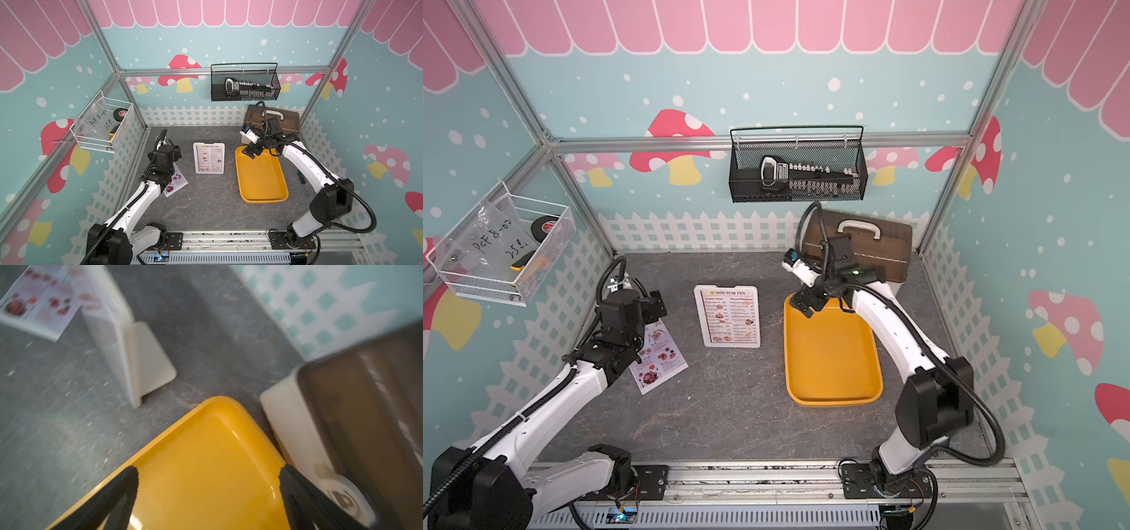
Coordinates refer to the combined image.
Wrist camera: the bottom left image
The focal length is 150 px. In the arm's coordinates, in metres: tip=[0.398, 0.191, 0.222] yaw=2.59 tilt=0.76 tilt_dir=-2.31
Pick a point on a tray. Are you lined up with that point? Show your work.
Tray: at (206, 459)
Spot straight below the gripper: (190, 452)
Error right in the image ~ 0.032 m
Error up in the image ~ -0.014 m
Image right, in the arm's axes = (cos(yaw), sin(yaw)) = (cos(2.59), sin(2.59)) = (-0.852, 0.524)
Image up, in the arm's axes = (-sin(yaw), cos(yaw)) = (-0.524, -0.852)
Move = error right * image right + error up * image up = 0.032 * (-0.852, 0.524) + (-0.014) * (-0.524, -0.852) = (-0.020, 0.029) m
Goal = tip + move = (0.398, 0.191) + (-0.020, 0.029) = (0.378, 0.220) m
Distance to move = sqrt((-0.020)**2 + 0.029**2) = 0.035 m
Lined up (within 0.02 m)? 0.035 >= 0.02, so no
